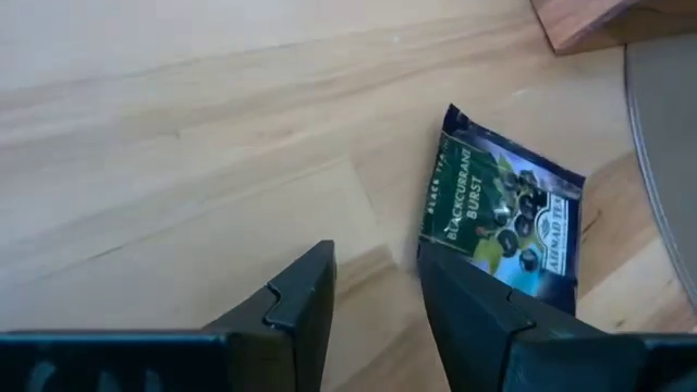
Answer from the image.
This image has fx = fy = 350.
real distance the point at 76,193 to the sachet seen at 504,212: 5 inches
camera-to-sachet seen at 504,212 distance: 5 inches
closer: the point at 78,328 or the point at 302,185: the point at 78,328
the point at 471,309 distance to camera: 3 inches
